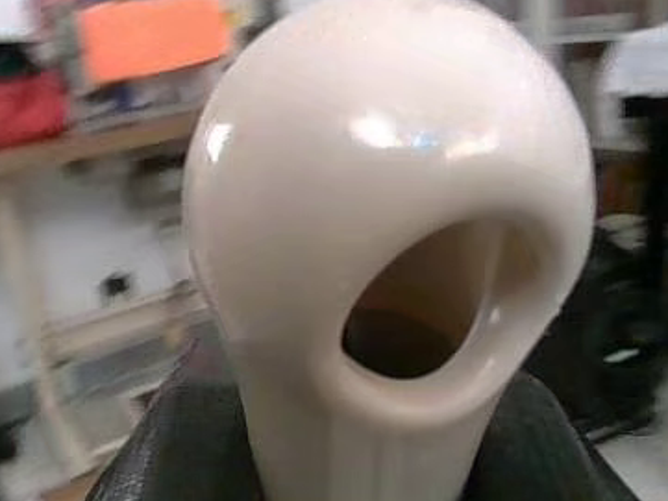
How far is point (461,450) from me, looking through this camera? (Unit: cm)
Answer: 6.3
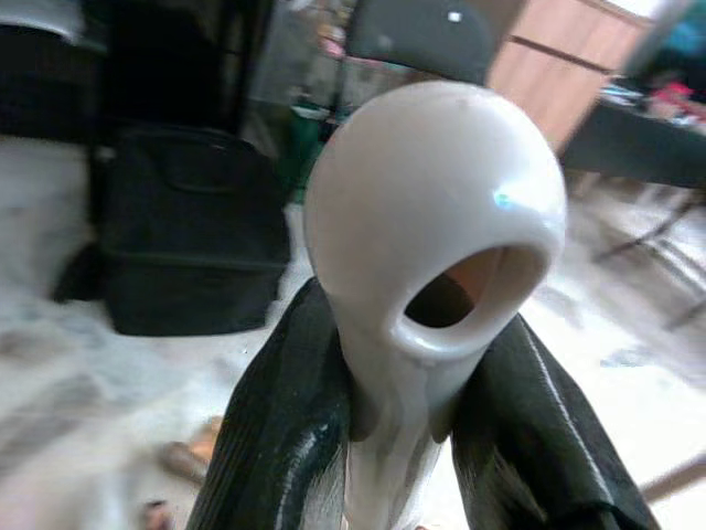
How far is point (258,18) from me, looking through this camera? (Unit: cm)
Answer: 104.8
